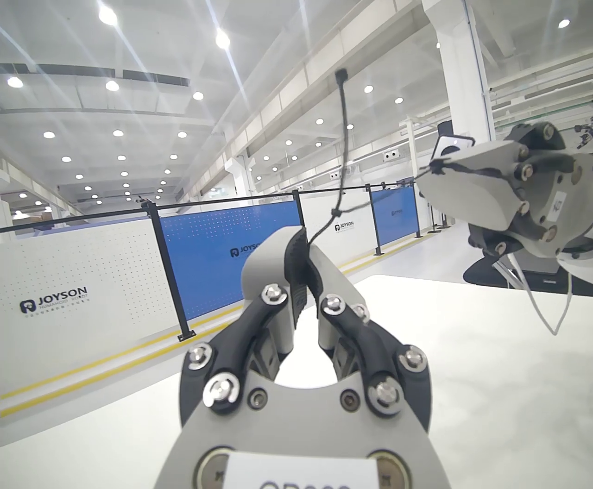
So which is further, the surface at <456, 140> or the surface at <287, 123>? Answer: the surface at <287, 123>
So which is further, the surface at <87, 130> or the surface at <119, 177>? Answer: the surface at <119, 177>
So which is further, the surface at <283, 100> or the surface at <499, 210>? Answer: the surface at <283, 100>
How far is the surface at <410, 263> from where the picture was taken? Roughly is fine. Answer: approx. 2.8 m
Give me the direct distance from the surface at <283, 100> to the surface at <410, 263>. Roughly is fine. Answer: approx. 4.4 m
